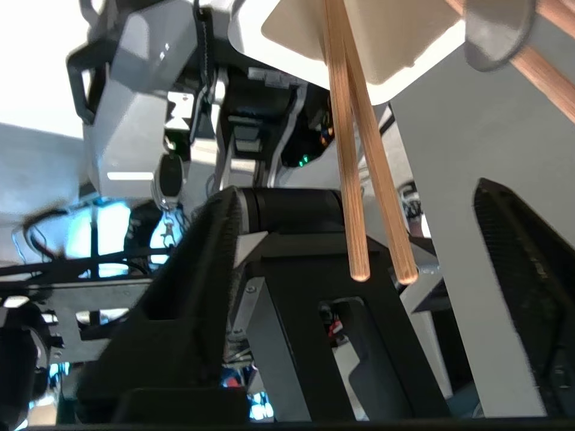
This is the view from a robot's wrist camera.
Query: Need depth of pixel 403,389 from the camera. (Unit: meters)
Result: ~0.366 meters
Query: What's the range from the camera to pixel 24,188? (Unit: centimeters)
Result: ~126.7 centimeters
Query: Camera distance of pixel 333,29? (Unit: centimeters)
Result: ~13.2 centimeters
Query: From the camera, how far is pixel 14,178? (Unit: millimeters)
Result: ~1218 millimeters
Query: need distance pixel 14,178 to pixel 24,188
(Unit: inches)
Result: ~2.2 inches
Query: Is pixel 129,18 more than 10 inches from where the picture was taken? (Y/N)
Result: Y
